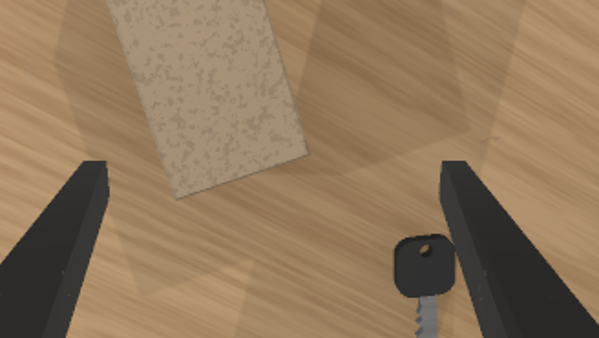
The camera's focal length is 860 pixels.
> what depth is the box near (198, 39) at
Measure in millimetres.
210
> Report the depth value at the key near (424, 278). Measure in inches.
10.6
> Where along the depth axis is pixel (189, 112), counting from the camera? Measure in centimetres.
21.5
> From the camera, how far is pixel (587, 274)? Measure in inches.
11.2
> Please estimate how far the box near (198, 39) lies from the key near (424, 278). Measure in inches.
4.3
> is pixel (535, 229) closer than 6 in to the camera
nope
